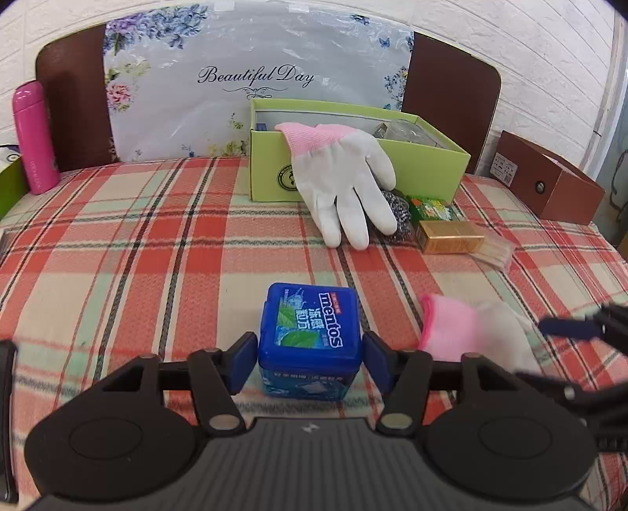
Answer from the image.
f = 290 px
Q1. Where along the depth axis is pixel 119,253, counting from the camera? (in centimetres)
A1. 24 cm

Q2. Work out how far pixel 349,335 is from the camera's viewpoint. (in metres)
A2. 0.13 m

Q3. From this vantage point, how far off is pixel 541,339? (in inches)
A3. 9 in

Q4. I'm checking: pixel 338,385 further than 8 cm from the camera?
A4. yes

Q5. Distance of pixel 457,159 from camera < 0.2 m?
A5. no

